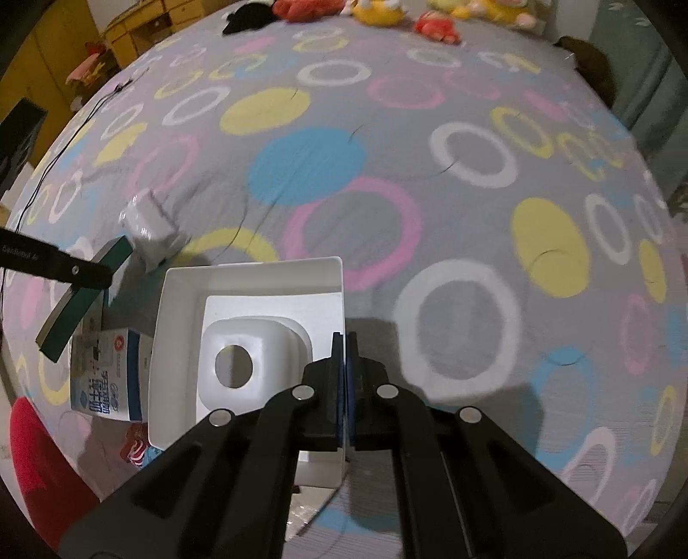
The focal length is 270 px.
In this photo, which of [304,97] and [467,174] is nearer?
[467,174]

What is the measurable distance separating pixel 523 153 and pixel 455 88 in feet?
0.483

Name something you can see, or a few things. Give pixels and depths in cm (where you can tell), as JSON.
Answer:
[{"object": "white box", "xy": [257, 275], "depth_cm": 14.0}, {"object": "blue-and-white carton", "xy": [107, 374]}, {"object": "thin black cable", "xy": [60, 153]}, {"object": "moulded white insert", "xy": [249, 352], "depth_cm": 11.2}]

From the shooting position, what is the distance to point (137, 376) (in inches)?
4.99

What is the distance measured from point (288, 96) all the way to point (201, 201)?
0.182 metres

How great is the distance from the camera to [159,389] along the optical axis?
114 millimetres

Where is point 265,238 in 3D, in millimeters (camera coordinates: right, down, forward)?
(-62, -29, 198)

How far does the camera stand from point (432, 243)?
19.6 cm

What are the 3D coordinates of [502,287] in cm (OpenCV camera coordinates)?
(12.5, 0.9, 18.2)

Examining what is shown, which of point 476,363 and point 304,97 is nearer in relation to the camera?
point 476,363

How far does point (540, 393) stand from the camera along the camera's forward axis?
14.9 cm

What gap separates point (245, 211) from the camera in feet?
0.682

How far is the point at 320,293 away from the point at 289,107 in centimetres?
24.7

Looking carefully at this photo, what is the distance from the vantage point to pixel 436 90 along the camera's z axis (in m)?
0.286

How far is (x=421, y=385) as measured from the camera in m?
0.158

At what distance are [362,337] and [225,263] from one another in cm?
11.8

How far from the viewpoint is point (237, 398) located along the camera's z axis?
0.105 m

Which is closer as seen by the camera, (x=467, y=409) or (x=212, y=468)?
(x=212, y=468)
